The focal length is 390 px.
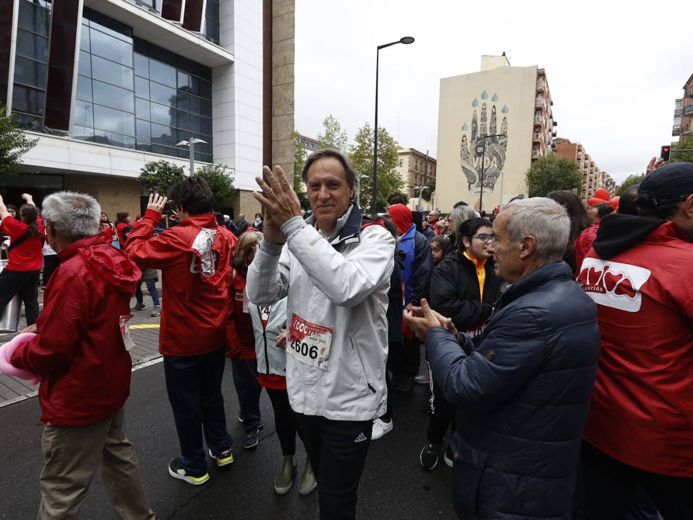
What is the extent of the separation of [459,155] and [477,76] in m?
11.2

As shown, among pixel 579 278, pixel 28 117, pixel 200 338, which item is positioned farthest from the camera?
pixel 28 117

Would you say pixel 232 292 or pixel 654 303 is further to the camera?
pixel 232 292

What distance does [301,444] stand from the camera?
3.41 m

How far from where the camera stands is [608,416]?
1.78 meters

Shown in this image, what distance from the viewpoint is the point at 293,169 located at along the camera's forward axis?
117ft

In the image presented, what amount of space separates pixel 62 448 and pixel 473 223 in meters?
2.99

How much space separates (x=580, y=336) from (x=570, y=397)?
0.22m

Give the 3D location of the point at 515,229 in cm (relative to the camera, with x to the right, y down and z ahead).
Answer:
(66, -12, 155)

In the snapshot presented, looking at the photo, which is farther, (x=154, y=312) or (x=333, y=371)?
(x=154, y=312)

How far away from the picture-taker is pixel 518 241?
1.55 meters

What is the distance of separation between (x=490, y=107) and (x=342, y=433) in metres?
62.6

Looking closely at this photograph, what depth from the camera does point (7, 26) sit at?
16.8 metres

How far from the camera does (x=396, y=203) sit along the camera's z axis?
633 centimetres

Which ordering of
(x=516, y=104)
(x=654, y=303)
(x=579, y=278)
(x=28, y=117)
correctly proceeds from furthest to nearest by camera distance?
(x=516, y=104), (x=28, y=117), (x=579, y=278), (x=654, y=303)

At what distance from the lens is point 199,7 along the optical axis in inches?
981

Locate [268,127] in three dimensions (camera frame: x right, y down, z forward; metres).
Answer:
(-6.59, -11.21, 33.27)

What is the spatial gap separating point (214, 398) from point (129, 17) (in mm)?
26907

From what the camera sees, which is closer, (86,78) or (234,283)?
(234,283)

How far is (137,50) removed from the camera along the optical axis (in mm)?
23906

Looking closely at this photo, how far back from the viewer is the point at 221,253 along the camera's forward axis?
9.71 feet

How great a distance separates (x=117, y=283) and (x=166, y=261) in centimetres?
56

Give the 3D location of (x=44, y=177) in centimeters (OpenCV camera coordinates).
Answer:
(-1648, -451, 2110)
